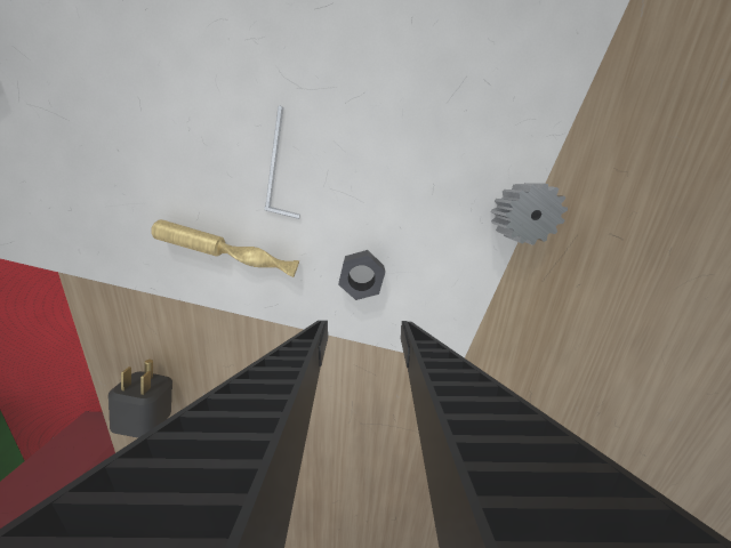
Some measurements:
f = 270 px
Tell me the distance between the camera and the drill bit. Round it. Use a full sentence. Seen from the camera, the drill bit lies at a depth of 16 centimeters.
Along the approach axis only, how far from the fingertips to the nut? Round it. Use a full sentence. The fingertips would draw even with the nut after a forward move of 5 centimeters.
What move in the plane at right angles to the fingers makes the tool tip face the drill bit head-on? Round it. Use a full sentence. Before approaching the drill bit, the arm must first move 9 centimeters left and 2 centimeters up.
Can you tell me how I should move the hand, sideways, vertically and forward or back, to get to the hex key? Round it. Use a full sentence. For the jaws to reach the hex key, they need to travel 5 centimeters left, 7 centimeters up and 6 centimeters forward.
